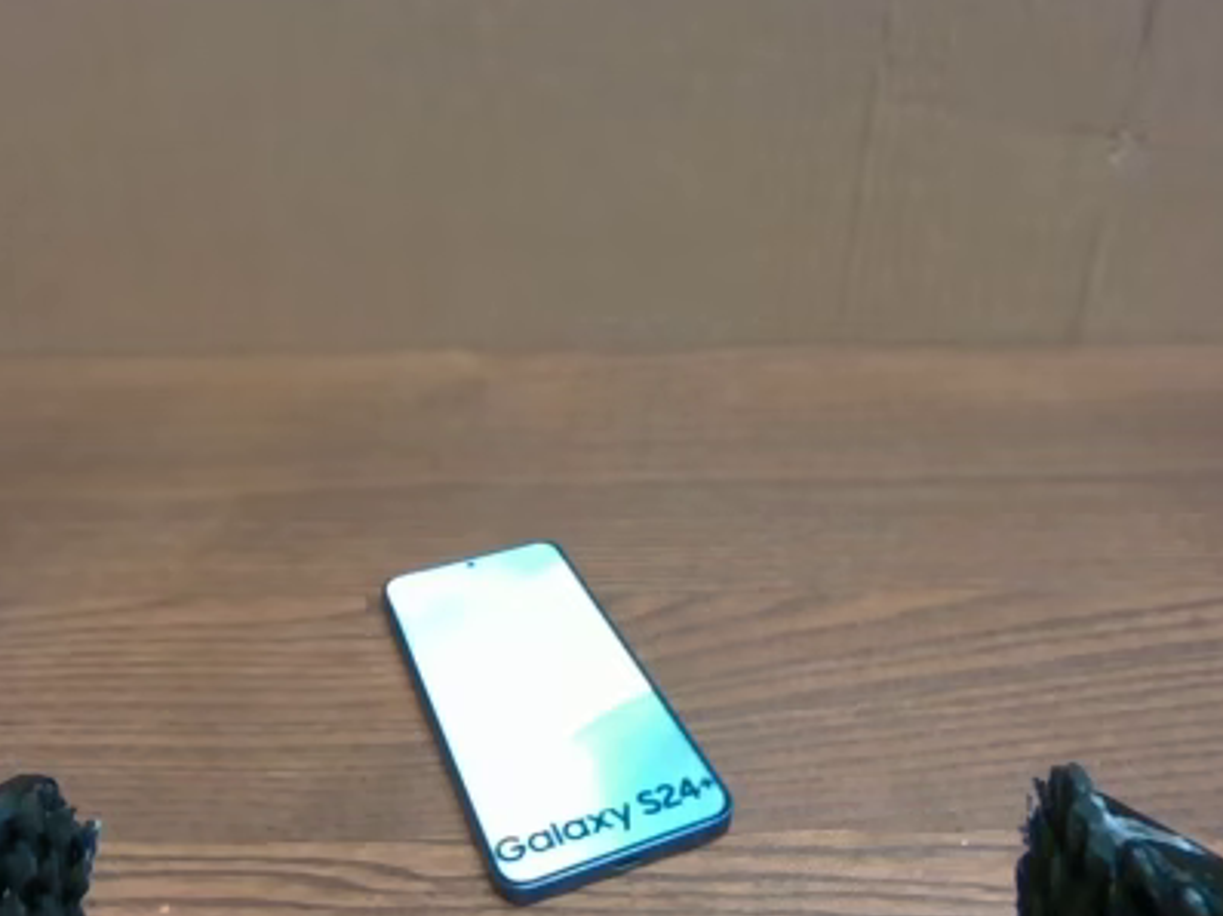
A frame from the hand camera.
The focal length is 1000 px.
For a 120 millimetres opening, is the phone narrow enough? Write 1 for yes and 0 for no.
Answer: 1
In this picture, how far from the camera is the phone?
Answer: ~305 millimetres
